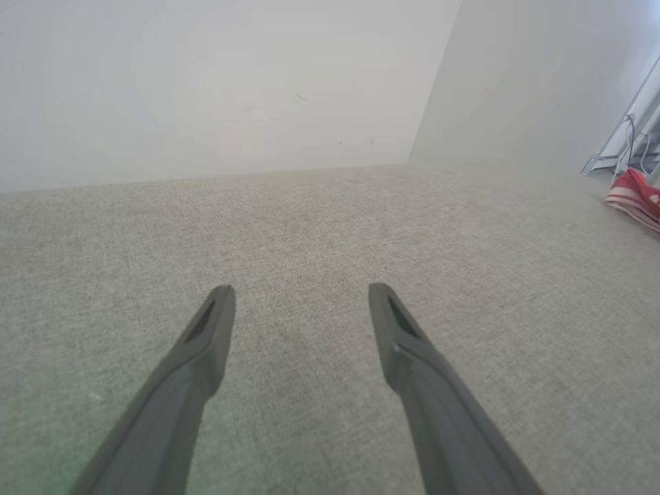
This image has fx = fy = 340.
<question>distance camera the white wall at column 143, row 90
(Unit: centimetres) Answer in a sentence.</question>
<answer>The white wall at column 143, row 90 has a depth from the camera of 36.9 cm.</answer>
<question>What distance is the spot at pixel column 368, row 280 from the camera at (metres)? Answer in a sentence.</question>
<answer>The z-distance from the camera to the spot at pixel column 368, row 280 is 0.172 m.</answer>
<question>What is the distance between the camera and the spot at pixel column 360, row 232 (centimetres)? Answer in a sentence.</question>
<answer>The estimated depth of the spot at pixel column 360, row 232 from the camera is 21.1 cm.</answer>
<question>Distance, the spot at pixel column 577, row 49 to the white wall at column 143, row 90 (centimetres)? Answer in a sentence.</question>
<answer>Between the spot at pixel column 577, row 49 and the white wall at column 143, row 90, the distance is 101.9 cm.</answer>
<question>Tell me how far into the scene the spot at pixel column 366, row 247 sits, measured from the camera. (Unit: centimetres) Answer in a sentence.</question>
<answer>The camera sees the spot at pixel column 366, row 247 at a depth of 19.7 cm.</answer>
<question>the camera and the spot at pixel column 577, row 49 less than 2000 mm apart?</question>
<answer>yes</answer>
